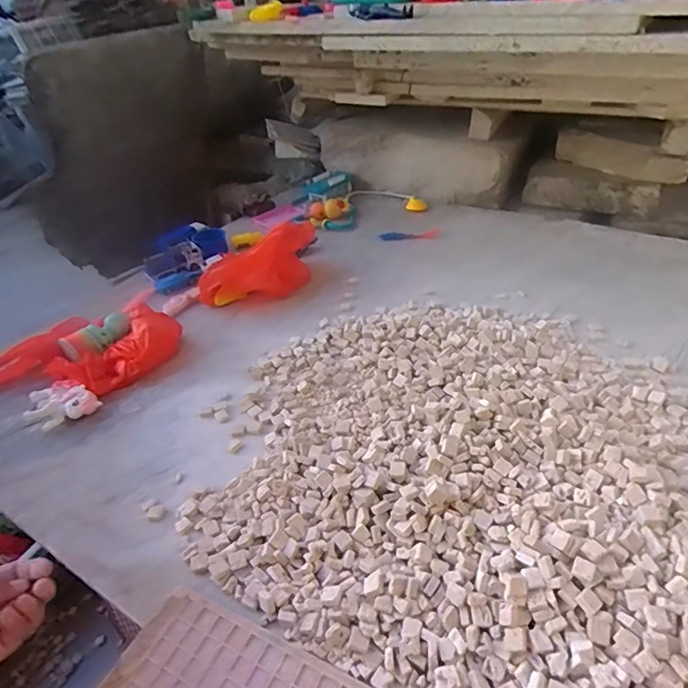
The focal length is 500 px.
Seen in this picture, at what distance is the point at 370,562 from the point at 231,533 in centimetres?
14.4

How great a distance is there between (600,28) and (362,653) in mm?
841

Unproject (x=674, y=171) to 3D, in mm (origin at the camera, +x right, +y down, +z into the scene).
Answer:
(670, -350, 992)

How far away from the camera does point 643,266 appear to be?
0.860m

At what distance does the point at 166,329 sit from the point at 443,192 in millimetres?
727

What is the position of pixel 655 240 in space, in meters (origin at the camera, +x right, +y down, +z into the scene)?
(0.590, -0.196, 0.928)

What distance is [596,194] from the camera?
1058 mm

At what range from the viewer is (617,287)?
80.4cm

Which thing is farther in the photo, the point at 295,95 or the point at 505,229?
the point at 295,95

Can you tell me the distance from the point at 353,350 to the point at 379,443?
0.654 feet

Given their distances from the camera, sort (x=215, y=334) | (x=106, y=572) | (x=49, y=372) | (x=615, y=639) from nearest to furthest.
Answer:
(x=615, y=639), (x=106, y=572), (x=49, y=372), (x=215, y=334)

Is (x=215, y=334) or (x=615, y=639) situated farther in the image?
(x=215, y=334)

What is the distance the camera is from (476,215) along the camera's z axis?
3.537 ft

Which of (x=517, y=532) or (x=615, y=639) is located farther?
(x=517, y=532)

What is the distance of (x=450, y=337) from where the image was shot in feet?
2.315

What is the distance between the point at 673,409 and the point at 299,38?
2.768 feet

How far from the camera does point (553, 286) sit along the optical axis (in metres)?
0.826

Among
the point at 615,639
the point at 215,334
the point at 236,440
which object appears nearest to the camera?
the point at 615,639

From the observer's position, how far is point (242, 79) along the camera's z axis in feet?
3.974

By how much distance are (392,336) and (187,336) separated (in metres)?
0.319

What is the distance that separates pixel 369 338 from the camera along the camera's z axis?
0.719 metres

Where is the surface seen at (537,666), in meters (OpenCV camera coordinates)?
(0.141, 0.234, 0.358)

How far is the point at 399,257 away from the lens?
3.086 ft
